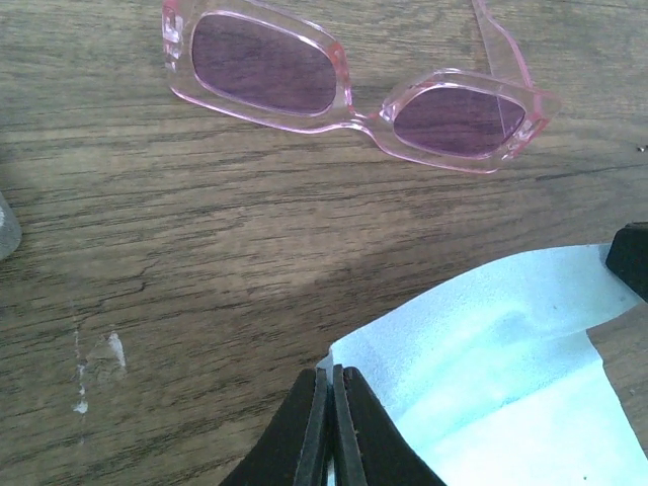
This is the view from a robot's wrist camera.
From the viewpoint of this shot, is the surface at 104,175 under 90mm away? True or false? False
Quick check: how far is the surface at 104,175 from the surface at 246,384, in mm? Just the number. 85
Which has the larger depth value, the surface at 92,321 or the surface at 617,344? surface at 617,344
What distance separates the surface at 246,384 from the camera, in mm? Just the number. 128
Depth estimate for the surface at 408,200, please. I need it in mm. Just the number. 165
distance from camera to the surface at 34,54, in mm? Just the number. 140
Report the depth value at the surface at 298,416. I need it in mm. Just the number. 67
